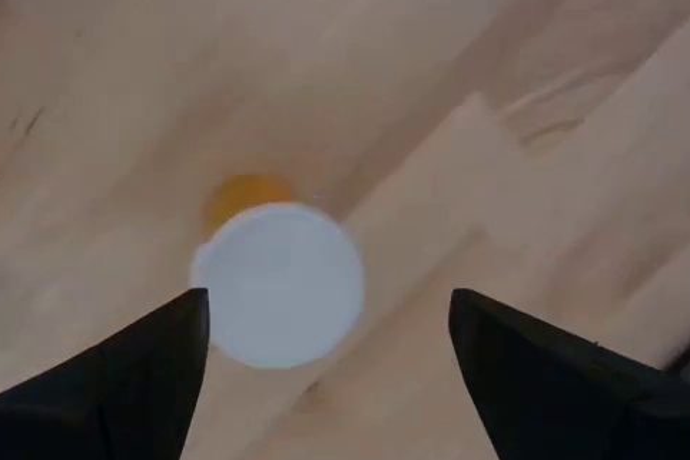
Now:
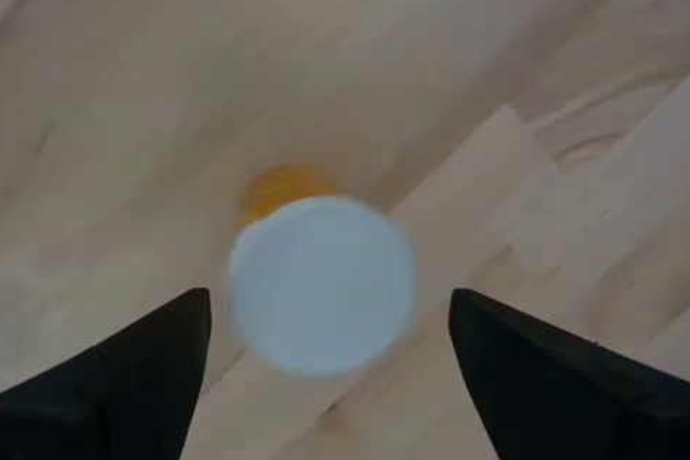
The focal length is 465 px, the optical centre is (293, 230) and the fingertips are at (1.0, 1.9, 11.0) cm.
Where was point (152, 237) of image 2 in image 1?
[133, 226]
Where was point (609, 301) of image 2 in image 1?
[570, 278]
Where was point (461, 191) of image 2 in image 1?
[434, 176]
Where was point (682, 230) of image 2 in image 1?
[636, 209]
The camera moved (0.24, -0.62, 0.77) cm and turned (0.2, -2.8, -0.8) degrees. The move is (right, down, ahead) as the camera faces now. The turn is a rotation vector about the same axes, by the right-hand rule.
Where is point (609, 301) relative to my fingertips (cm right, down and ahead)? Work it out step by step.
Match in image 1: (570, 278)
Lens distortion: small
Corrected for the turn = (570, 278) rotated by (-0.2, 2.8, 0.8) degrees = (601, 285)
Parallax in y = 285 - 301 = -16 px
Pixels from centre = 285 - 230 = 55 px
Depth = (focal length * move down - pixels from centre * move ahead) / parallax = (465 * (-0.62) - 55 * 0.77) / (-16) = (-288.3 - 42.35) / (-16) = -330.65 / (-16) = 20.7 cm
Right of the camera ≈ 14.3 cm
Down from the camera ≈ 3.2 cm
From the fingertips = (right, down, depth) - fingertips = (14.3, 3.2, 20.7) - (1.0, 1.9, 11.0) = (13.3, 1.3, 9.7) cm
Between the fingers? no
